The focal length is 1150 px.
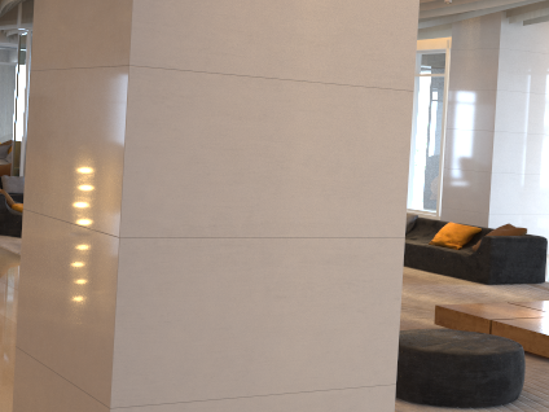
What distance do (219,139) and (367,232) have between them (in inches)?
30.4

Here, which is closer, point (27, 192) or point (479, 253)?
point (27, 192)

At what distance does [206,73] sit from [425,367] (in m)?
3.34

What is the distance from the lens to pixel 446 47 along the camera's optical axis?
22253 mm

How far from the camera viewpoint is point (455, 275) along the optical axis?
45.6 feet

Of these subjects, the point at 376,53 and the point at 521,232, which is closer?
the point at 376,53

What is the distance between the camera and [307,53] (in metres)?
4.57

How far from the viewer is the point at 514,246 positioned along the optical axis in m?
13.5

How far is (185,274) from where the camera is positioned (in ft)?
14.5

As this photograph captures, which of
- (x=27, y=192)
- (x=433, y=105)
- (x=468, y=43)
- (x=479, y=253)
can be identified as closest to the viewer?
(x=27, y=192)

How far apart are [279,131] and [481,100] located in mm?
13166

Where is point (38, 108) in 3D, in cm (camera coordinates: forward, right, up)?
(523, -103, 43)

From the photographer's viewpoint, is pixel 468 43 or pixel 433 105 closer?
pixel 468 43

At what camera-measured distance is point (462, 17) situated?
55.2 feet

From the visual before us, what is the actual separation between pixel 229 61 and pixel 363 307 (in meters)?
1.17

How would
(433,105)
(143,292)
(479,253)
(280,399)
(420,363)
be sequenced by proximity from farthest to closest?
(433,105), (479,253), (420,363), (280,399), (143,292)

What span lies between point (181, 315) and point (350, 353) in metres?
0.77

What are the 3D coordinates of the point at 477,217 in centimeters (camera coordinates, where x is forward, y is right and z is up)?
(1731, 308, -17)

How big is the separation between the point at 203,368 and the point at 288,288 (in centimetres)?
45

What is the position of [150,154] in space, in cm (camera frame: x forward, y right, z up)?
(431, -45, 19)

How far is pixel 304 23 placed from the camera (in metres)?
4.56

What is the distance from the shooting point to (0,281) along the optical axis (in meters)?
12.0

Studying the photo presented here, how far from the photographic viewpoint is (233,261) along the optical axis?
14.8ft
